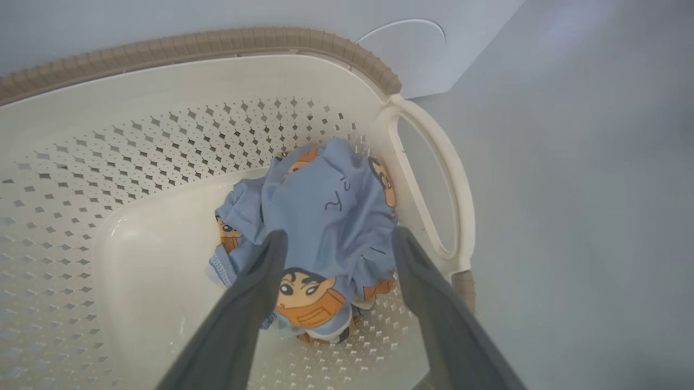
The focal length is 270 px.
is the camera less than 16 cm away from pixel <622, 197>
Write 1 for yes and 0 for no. 0
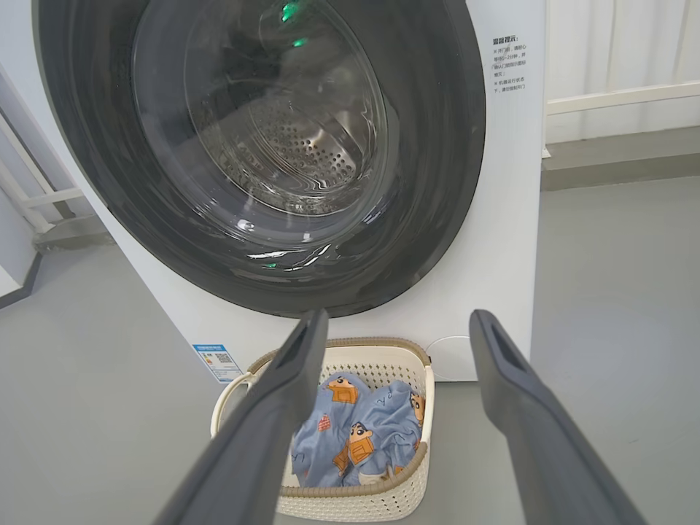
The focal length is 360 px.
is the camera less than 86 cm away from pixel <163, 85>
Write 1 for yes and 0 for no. 1
